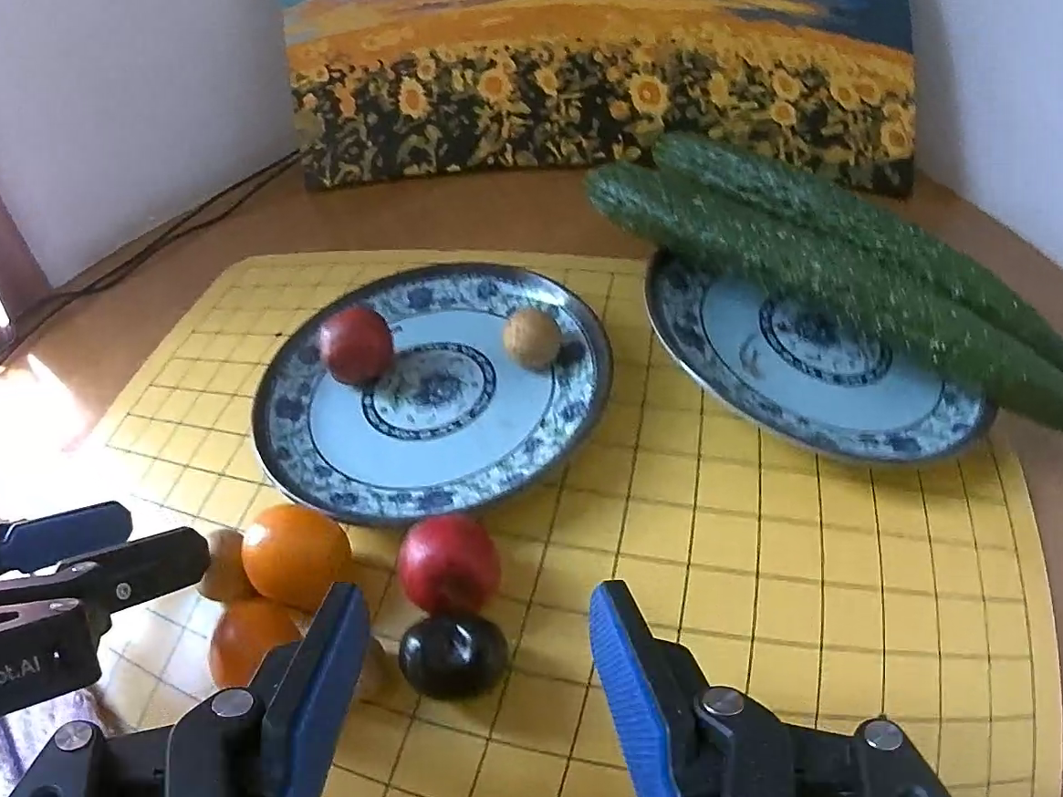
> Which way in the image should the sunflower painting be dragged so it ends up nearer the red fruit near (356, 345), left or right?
Left
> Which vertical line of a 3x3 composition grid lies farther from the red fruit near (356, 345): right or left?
Right
